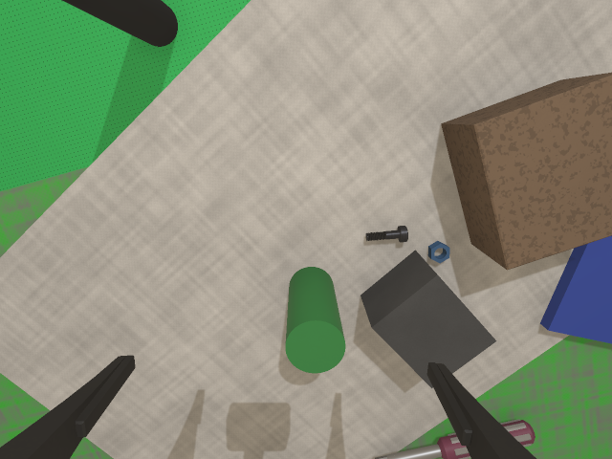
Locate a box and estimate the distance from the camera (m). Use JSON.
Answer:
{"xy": [536, 170], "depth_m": 0.206}

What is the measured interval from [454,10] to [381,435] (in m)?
0.316

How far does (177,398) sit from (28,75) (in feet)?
2.979

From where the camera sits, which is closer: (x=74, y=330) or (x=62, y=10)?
(x=74, y=330)

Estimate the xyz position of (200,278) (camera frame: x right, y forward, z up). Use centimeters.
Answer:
(-7.6, 27.4, -3.5)

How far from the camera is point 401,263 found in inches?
10.67

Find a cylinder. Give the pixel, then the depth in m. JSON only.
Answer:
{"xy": [314, 322], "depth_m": 0.201}

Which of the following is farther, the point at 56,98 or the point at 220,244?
the point at 56,98

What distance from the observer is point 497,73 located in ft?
0.784

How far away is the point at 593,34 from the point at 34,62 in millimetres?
1033

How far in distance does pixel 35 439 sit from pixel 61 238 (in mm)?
214

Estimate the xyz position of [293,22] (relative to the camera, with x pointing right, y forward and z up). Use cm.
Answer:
(-0.8, 22.9, 12.4)

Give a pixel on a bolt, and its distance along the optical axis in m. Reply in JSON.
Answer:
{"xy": [389, 234], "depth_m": 0.259}

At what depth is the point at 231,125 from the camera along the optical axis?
245 millimetres

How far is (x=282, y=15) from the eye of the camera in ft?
0.748

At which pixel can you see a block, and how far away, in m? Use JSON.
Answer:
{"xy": [424, 317], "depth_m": 0.235}

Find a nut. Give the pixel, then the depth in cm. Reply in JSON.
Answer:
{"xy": [439, 257], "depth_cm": 26.9}

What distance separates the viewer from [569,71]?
0.239 metres

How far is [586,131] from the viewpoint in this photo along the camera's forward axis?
0.658 feet

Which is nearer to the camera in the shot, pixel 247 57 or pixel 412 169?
pixel 247 57

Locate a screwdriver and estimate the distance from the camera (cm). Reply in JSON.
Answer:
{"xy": [457, 451], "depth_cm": 30.0}

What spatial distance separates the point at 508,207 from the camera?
8.33 inches

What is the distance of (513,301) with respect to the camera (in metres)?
0.284
